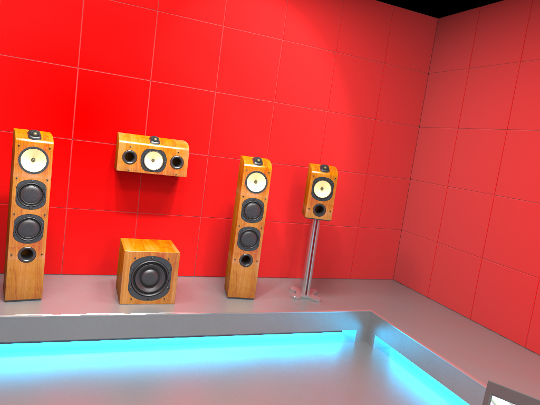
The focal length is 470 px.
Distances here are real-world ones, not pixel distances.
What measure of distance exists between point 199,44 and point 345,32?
1.27m

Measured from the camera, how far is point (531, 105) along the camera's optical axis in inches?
132

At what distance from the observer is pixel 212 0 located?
3534mm

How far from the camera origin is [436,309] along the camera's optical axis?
384 cm

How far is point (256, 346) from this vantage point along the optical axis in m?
3.28

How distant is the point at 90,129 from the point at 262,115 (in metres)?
1.33

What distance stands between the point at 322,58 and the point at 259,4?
2.24 ft

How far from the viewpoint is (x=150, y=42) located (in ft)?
11.2

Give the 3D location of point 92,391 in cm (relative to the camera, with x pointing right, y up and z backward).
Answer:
(-94, -100, -246)

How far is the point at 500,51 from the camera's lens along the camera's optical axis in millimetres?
3633

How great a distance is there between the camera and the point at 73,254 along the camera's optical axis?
3464 mm

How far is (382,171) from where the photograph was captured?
14.3 ft

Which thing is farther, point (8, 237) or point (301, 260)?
point (301, 260)

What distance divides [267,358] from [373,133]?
7.34ft

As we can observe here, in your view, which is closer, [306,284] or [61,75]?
[61,75]

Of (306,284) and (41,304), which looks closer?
(41,304)

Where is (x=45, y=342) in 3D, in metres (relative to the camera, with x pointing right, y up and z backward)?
(-1.40, -0.87, -2.92)

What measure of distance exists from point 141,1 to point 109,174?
1.27 metres

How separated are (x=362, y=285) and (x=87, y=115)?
107 inches

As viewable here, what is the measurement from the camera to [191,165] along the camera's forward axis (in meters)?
3.68

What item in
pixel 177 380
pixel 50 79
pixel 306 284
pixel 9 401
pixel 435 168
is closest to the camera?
pixel 9 401

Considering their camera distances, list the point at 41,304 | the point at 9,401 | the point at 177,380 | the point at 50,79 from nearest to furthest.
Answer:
the point at 9,401
the point at 177,380
the point at 41,304
the point at 50,79

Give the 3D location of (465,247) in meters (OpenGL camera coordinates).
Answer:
(1.59, -0.37, -3.80)
